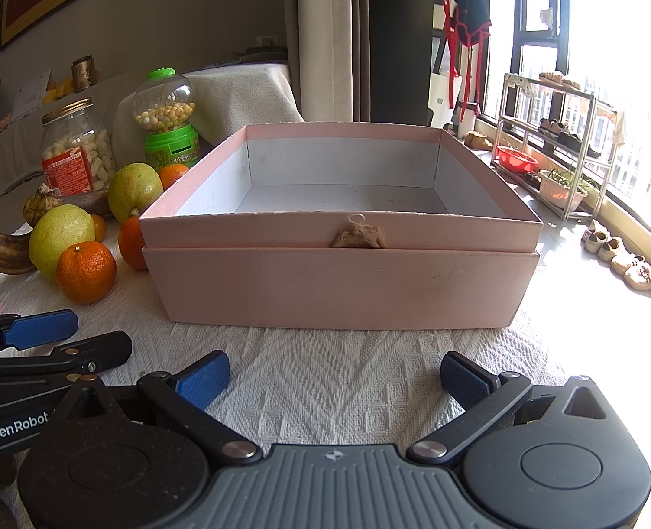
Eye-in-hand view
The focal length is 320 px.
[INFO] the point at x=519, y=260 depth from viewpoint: 14 centimetres
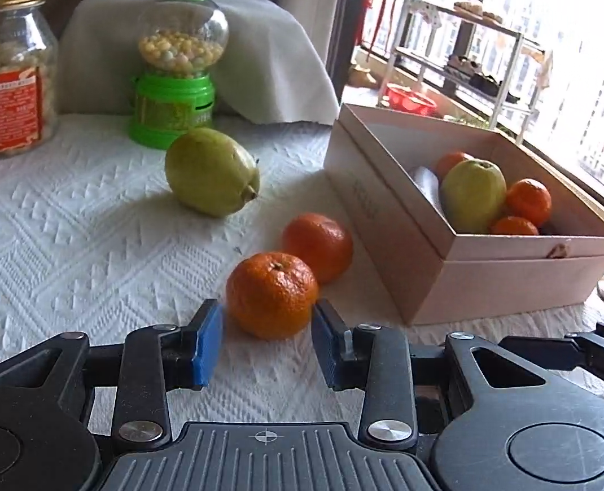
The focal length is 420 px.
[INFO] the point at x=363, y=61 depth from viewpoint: 323 centimetres
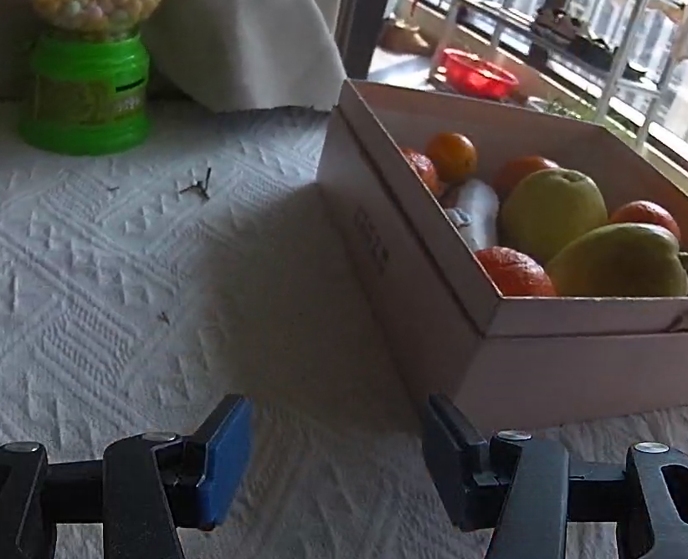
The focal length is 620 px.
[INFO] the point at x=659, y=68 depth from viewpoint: 193 centimetres
